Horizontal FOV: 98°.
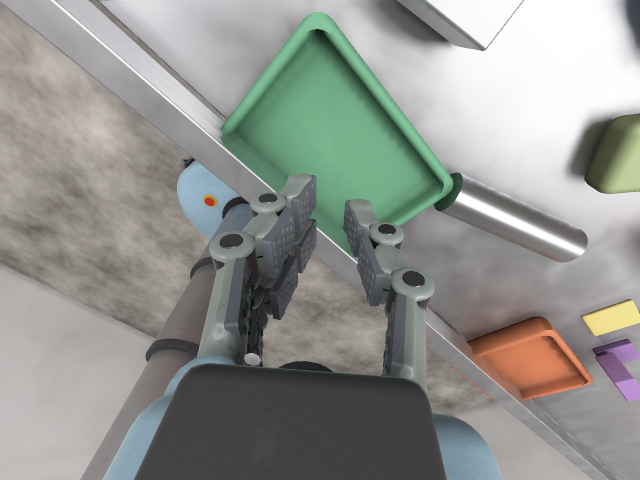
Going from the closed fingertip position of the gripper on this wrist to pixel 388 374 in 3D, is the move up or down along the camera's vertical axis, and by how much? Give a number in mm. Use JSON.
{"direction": "down", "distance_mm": 48}

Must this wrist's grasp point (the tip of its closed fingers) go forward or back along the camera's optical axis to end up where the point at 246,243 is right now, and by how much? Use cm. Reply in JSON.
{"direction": "back", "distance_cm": 5.2}

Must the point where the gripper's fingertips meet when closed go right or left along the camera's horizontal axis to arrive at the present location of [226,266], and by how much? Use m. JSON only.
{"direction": "left", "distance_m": 0.034}

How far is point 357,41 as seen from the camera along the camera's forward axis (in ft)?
0.62

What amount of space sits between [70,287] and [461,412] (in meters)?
3.03

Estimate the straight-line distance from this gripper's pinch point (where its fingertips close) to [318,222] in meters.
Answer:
0.10

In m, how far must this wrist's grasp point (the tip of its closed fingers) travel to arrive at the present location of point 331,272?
1.36

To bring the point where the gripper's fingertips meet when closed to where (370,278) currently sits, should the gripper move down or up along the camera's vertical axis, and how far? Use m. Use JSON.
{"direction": "down", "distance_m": 0.025}

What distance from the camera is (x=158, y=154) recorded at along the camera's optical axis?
114.7cm

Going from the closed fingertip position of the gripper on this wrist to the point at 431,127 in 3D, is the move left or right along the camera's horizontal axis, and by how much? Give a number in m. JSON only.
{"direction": "right", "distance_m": 0.082}

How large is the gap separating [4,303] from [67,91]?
1332 mm

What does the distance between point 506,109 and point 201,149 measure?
0.739 feet

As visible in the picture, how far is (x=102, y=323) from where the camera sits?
1833 mm

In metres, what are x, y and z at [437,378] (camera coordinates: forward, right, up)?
(2.082, 0.874, -1.030)

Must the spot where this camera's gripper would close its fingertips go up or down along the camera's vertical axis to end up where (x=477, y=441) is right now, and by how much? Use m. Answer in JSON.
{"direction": "down", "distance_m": 0.045}

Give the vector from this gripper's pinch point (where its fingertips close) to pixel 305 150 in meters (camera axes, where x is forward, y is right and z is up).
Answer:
(0.083, -0.017, 0.063)

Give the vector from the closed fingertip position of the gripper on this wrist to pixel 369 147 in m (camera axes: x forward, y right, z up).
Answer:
(0.078, 0.034, 0.064)

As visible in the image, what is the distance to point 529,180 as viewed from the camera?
239mm

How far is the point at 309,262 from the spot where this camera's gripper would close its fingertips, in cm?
131.7

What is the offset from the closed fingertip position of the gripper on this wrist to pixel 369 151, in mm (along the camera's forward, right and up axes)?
(80, 35, 61)
